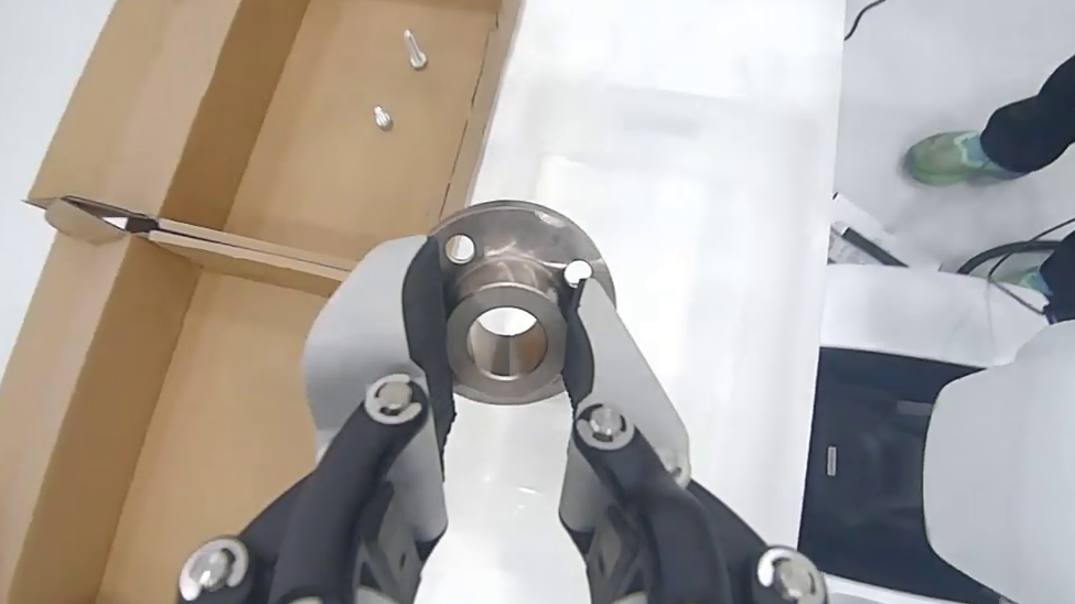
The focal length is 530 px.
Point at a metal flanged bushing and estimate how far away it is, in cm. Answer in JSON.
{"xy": [514, 261], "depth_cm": 13.3}
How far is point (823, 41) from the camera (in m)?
0.448
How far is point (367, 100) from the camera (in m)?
0.470
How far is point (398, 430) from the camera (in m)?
0.088
